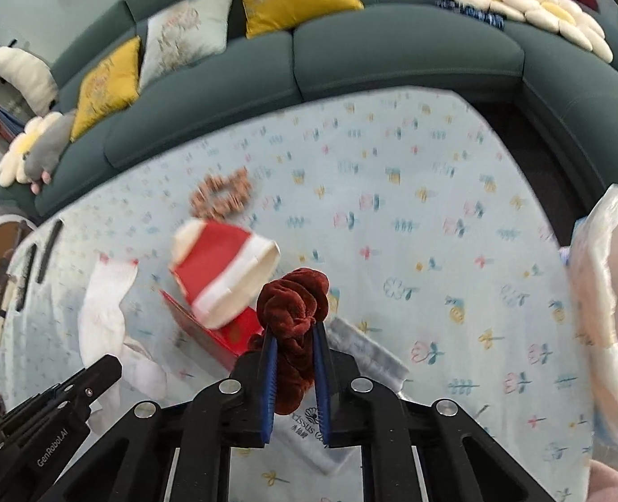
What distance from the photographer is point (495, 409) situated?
0.467ft

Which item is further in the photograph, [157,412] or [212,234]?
[212,234]

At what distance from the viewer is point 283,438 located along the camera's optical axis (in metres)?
0.172

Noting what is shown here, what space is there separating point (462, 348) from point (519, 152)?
98.9cm

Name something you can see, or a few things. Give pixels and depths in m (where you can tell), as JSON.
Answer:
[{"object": "desk", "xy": [428, 242], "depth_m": 0.220}, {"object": "plastic bag", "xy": [607, 313]}, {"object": "dark red scrunchie", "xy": [294, 309], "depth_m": 0.120}]

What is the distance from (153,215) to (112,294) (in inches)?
8.62

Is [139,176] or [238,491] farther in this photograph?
[139,176]

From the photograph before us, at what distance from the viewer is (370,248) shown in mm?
232

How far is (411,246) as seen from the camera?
0.732 feet

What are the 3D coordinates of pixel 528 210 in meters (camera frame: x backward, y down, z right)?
(-0.206, -0.042, 0.214)

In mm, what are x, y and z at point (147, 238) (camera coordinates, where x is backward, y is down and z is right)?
(-319, -19, -210)

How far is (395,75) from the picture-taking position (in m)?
0.600

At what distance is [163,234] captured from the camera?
0.314 metres

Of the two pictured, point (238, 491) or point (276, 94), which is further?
point (276, 94)

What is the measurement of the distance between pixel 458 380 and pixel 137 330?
310mm

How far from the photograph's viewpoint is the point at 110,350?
14.2cm

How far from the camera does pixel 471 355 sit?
16.8 centimetres

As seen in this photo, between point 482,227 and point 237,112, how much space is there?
70.0cm
